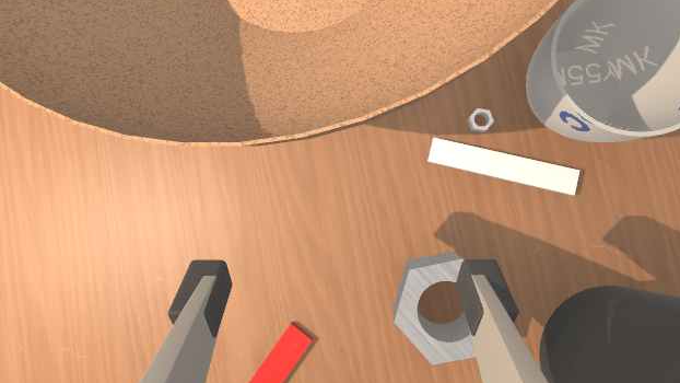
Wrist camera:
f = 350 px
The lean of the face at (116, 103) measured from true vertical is 28°.
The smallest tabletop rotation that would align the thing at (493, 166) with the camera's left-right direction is 14°.
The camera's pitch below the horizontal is 82°.
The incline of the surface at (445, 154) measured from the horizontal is 0°.
